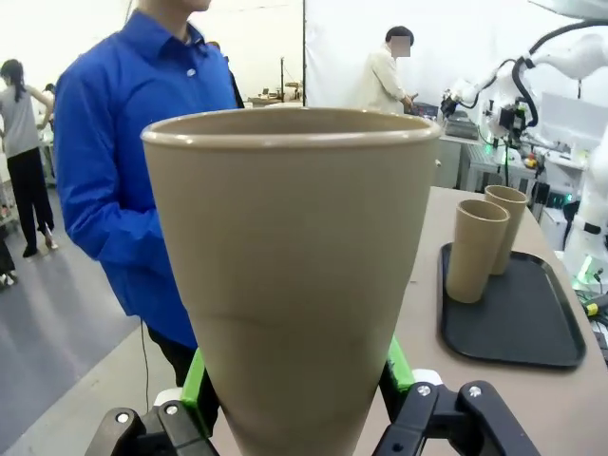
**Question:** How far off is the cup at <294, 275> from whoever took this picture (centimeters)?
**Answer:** Around 6.5 centimeters

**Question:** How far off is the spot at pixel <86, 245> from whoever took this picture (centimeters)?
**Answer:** Around 50.5 centimeters

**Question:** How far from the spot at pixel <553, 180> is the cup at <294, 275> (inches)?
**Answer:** Around 112.0 inches

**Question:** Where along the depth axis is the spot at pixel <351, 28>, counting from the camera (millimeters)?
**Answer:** Around 2643 millimeters

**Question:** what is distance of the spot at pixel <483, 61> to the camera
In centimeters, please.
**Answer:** Around 258.0 centimeters

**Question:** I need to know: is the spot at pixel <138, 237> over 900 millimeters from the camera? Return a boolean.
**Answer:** False

